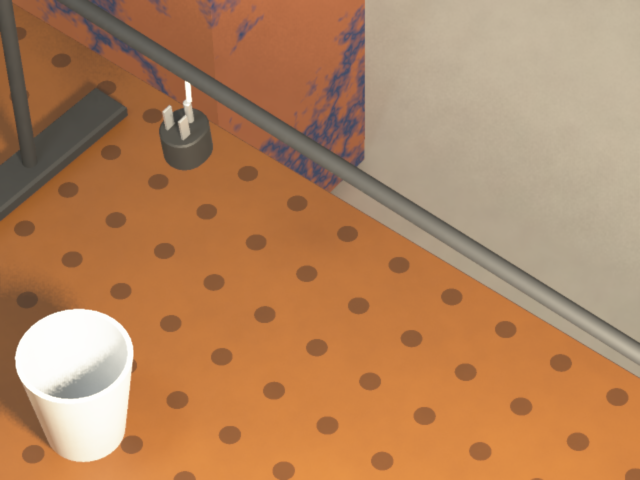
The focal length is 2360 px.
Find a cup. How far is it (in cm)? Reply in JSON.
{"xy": [78, 371], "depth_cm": 146.7}
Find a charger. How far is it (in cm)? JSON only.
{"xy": [185, 137], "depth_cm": 140.6}
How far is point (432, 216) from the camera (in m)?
1.30
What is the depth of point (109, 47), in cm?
255.5
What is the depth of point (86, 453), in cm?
144.8
